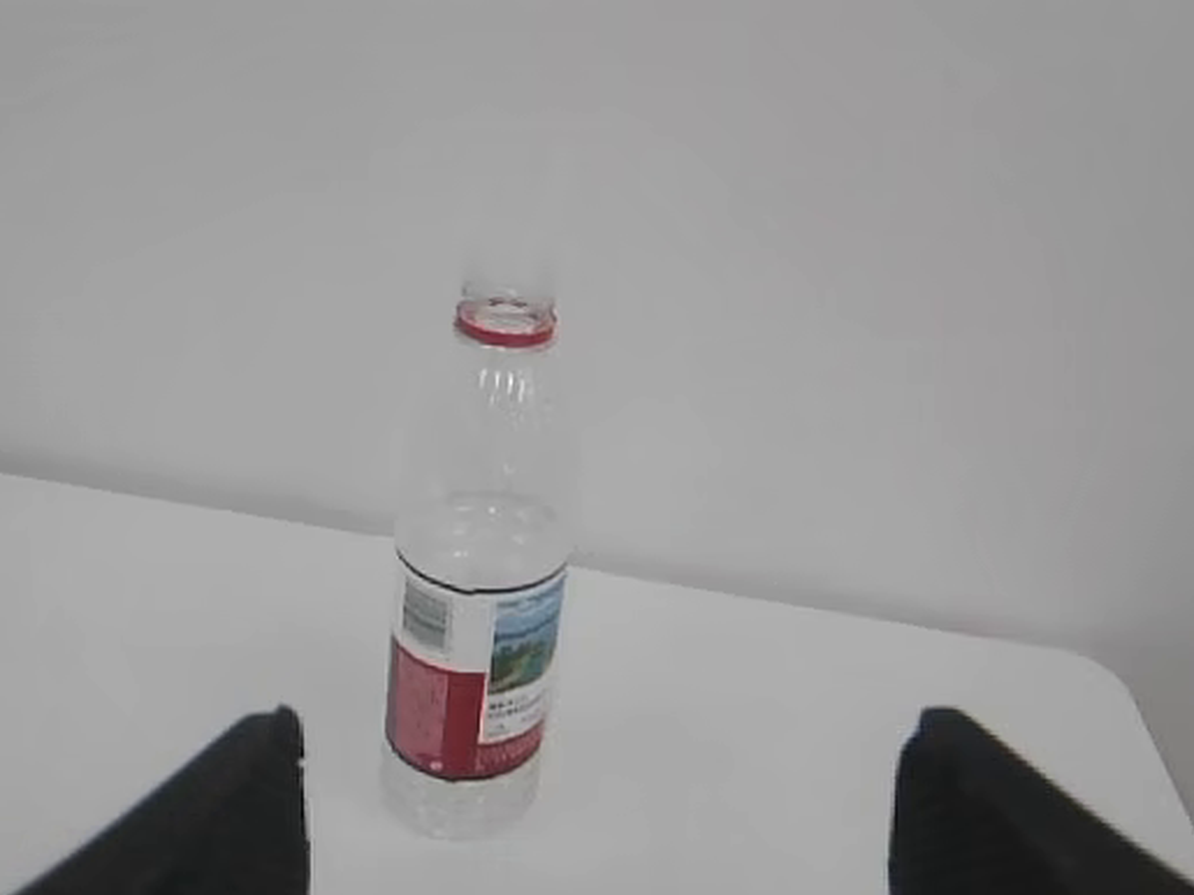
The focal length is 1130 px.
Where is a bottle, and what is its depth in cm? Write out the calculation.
Location: (490, 464)
Opposite edges: (397, 553), (563, 570)
Apparent span = √((563 - 397)² + (570 - 553)²) = 167 px
Real span ≈ 5.7 cm
Distance from the camera = focal length × real span / apparent span = 1130 × 5.7 / 167 = 38.6 cm
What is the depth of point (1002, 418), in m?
0.562
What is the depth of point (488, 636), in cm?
38.8
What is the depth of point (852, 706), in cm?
54.4
